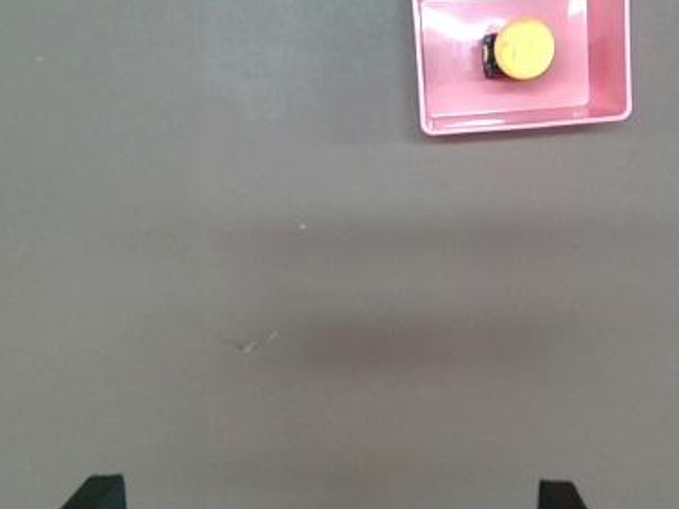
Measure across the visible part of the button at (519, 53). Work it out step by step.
Actual span ≈ 3.9 cm
Edges: (519, 19), (519, 80)
Apparent span = 80 - 19 = 61 px
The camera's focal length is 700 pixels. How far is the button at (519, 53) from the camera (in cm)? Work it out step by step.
Depth = focal length * actual span / apparent span = 700 * 3.9 / 61 = 44.8 cm
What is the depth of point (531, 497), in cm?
60.8
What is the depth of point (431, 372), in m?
0.586
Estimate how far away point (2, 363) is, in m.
0.583
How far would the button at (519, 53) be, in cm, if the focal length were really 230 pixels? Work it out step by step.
Depth = focal length * actual span / apparent span = 230 * 3.9 / 61 = 14.7 cm
